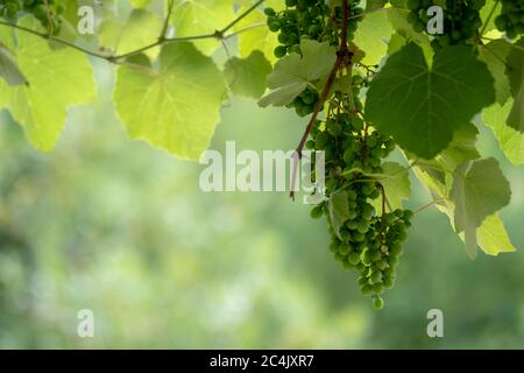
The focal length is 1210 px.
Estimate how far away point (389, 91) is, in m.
1.061
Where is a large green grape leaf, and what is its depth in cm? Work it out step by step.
Location: (427, 97)
Edges: (369, 120), (488, 72)
Size in pixels = sqrt((488 - 369)**2 + (120 - 72)**2) = 128 px
Physical size ~ 11.0 cm
Distance from the camera = focal length * physical size / size in pixels = 1210 * 11.0 / 128 = 104.0 cm
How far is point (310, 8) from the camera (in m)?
1.169
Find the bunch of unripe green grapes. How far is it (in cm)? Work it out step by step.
Location: (360, 188)
Edges: (339, 92), (381, 307)
Size in pixels = sqrt((381 - 339)**2 + (307 - 92)**2) = 219 px
Physical size ~ 20.5 cm
Distance from the camera = focal length * physical size / size in pixels = 1210 * 20.5 / 219 = 113.3 cm
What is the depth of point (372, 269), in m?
1.133
